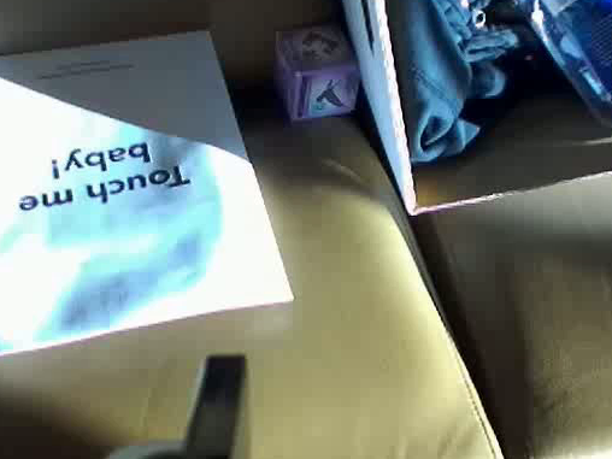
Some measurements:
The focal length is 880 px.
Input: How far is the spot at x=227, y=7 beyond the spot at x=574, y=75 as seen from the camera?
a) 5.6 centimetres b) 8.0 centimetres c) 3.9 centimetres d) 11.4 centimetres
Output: d)
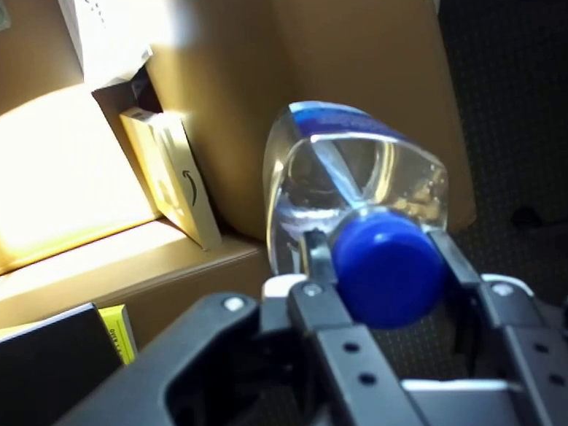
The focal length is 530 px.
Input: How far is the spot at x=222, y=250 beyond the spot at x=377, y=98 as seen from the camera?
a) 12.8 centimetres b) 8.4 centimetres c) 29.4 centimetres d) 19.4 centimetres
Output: d)
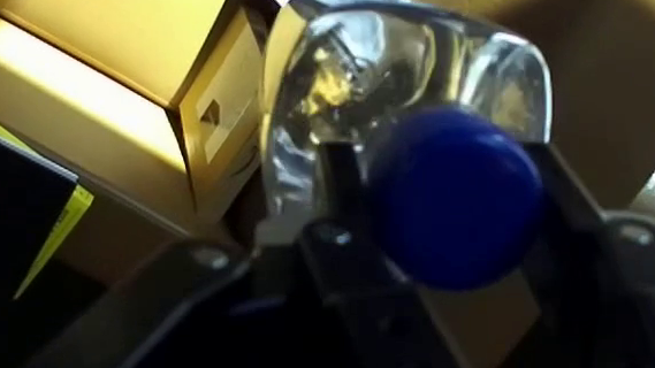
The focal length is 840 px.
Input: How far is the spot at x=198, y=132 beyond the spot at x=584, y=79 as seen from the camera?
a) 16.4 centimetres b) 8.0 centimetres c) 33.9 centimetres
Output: c)
